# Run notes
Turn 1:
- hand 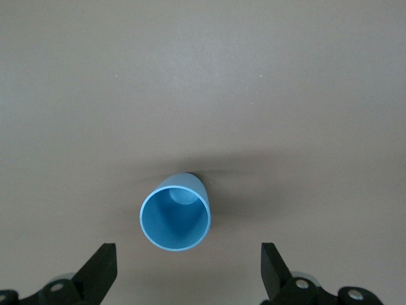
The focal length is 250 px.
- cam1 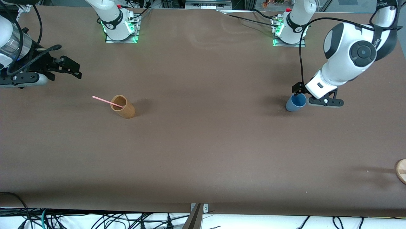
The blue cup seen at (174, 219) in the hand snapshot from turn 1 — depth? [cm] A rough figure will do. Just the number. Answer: 33
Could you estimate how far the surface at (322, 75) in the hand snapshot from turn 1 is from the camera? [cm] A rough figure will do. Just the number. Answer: 32
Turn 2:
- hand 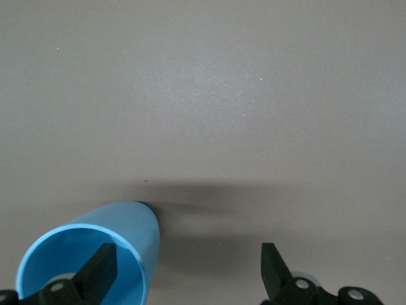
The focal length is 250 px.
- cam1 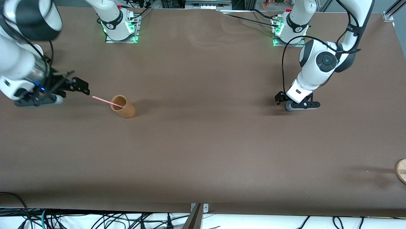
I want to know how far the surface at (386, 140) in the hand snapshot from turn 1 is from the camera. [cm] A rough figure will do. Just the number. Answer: 34
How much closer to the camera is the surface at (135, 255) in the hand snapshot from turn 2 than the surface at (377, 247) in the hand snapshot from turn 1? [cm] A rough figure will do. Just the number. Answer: 23
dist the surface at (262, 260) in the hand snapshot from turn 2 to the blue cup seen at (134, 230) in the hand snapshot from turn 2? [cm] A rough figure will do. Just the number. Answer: 9
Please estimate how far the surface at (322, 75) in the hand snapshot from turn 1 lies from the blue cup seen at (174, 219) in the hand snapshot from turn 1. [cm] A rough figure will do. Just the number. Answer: 28
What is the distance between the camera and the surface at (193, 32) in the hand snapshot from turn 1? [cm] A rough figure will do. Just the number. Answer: 32
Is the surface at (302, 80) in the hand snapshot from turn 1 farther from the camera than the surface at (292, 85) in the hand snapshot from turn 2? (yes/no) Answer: yes
